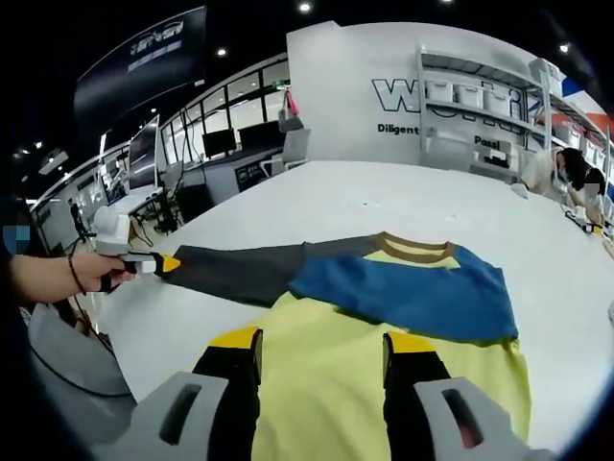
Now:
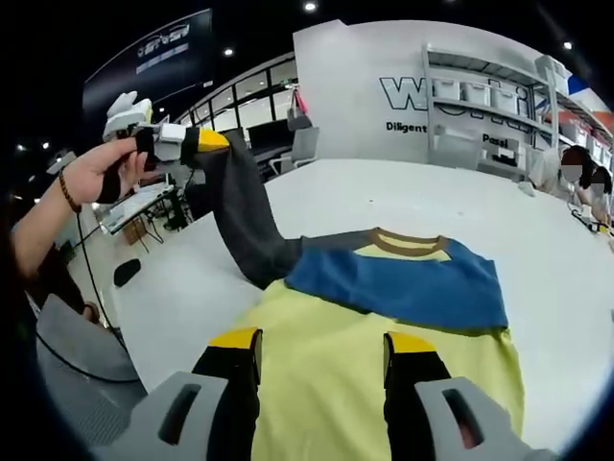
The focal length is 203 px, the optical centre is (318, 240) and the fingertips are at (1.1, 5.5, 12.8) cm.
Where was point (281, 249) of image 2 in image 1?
[283, 254]
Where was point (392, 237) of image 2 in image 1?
[400, 243]
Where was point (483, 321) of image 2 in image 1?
[493, 331]
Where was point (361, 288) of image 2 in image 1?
[370, 296]
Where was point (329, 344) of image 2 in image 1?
[336, 354]
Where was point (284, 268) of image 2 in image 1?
[287, 274]
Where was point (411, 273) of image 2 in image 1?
[421, 281]
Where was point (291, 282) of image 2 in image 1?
[296, 289]
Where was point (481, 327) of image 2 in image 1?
[491, 338]
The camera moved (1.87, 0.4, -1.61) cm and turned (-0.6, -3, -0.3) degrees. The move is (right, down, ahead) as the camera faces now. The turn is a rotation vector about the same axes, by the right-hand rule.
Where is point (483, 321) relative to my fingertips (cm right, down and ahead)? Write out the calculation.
Same point in image 1: (493, 331)
Lens distortion: too large to triangulate
Estimated depth ≈ 16.3 cm
Right of the camera ≈ 19.0 cm
Down from the camera ≈ 9.3 cm
Offset = (right, down, depth) - fingertips = (19.0, 9.3, 16.3) - (1.1, 5.5, 12.8) = (17.9, 3.8, 3.5) cm
If I closed now, would that point be between the fingertips? no
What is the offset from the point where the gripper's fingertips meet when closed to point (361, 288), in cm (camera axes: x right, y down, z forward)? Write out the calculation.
Same point in image 1: (370, 296)
Lens distortion: small
Without the rotation = (370, 296) rotated by (0.6, 3, 0.3) degrees = (381, 295)
Parallax in x = 381 - 361 = 20 px
Pixels from centre = 381 - 318 = 63 px
Depth = (focal length · move right - pixels from centre · move ahead) / parallax = (203 · 1.87 - 63 · (-1.61)) / 20 = (379.61 - (-101.43)) / 20 = 481.04 / 20 = 24.1 cm
Right of the camera ≈ 5.2 cm
Down from the camera ≈ 5.9 cm
Offset = (right, down, depth) - fingertips = (5.2, 5.9, 24.1) - (1.1, 5.5, 12.8) = (4.1, 0.4, 11.3) cm
If I closed now, would that point be between the fingertips? no
